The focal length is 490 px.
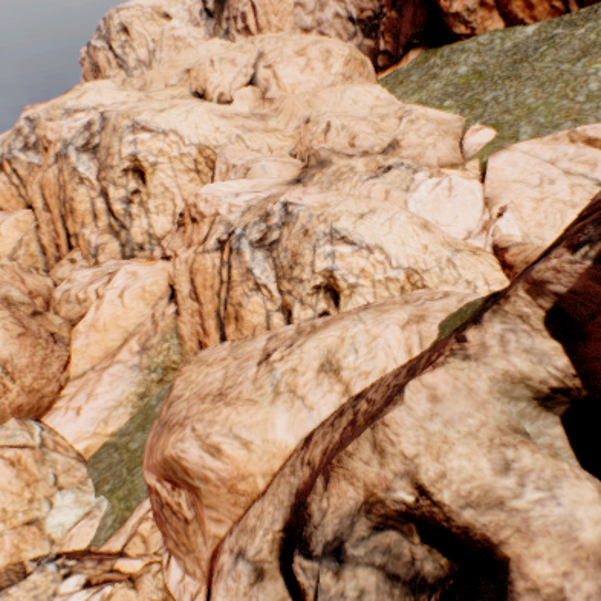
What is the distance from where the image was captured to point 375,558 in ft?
13.6

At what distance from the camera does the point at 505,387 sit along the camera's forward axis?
375cm

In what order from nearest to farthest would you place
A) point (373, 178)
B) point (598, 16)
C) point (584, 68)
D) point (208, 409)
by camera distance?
point (208, 409) → point (373, 178) → point (584, 68) → point (598, 16)

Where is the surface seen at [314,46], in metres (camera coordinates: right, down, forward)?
(1.56, -28.83, 52.15)

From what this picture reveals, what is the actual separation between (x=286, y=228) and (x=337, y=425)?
19.8m

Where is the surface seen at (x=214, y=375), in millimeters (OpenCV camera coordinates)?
(-1307, 1106, 7916)

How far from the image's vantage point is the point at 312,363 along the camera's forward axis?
6.79m

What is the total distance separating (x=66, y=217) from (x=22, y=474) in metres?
28.2

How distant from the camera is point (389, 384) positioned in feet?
16.1

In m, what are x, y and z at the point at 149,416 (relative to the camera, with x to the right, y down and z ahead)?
(-7.85, 5.87, 27.23)

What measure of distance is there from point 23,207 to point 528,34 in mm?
56796

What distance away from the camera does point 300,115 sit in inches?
1758

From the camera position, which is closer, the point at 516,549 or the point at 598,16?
the point at 516,549

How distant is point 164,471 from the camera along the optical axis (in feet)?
24.8

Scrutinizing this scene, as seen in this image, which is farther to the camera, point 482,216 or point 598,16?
point 598,16

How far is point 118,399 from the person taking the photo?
2778 cm

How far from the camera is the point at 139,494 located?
22.1 metres

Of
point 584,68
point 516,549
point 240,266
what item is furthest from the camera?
point 584,68

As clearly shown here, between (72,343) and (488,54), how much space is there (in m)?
45.1

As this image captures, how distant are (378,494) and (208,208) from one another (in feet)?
85.8

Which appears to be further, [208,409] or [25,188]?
[25,188]

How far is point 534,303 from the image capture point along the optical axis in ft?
12.7

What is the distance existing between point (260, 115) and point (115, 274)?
24.3 metres
